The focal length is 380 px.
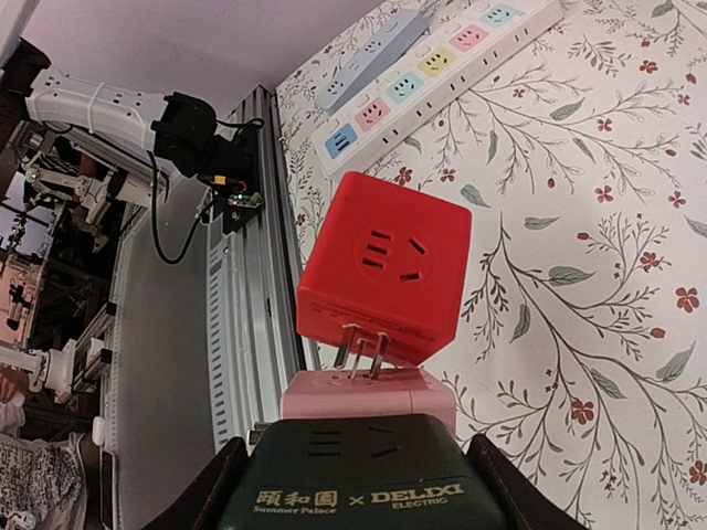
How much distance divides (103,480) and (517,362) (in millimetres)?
733

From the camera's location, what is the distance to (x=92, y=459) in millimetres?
691

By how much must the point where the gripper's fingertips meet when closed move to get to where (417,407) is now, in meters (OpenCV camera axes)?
(0.019, -0.006, 0.022)

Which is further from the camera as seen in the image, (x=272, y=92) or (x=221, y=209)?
(x=272, y=92)

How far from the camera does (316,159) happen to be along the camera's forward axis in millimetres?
432

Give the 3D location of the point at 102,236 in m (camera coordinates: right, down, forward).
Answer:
(-2.505, -0.264, 3.161)

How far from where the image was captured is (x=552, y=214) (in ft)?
0.795

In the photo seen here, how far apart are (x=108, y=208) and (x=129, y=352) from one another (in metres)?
0.805

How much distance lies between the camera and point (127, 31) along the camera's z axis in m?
0.481

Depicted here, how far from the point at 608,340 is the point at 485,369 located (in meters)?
0.084

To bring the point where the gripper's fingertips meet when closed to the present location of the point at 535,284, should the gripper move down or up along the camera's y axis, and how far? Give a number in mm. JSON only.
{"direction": "up", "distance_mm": 39}

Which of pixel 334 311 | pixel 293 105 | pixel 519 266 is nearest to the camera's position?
pixel 334 311

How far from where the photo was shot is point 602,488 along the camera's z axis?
0.527ft

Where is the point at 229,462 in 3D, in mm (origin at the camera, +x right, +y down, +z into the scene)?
(-30, 48, 78)

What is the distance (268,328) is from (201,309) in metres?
0.151

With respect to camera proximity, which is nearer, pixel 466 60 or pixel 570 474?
pixel 570 474

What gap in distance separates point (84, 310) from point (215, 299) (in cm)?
338.8

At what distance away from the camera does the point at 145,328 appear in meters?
0.577

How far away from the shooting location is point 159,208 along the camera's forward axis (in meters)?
0.723

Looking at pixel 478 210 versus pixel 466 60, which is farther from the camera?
pixel 466 60

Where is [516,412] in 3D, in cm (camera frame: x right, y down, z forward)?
(10.3, 9.5, 21.3)

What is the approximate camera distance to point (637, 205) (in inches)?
8.00

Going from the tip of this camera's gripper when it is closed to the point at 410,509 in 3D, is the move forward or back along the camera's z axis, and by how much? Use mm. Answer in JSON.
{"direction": "back", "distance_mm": 36}

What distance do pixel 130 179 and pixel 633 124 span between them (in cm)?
84.8

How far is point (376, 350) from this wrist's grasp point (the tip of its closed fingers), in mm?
47

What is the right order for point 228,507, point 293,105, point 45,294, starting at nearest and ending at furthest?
point 228,507
point 293,105
point 45,294

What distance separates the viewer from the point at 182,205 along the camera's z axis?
638 mm
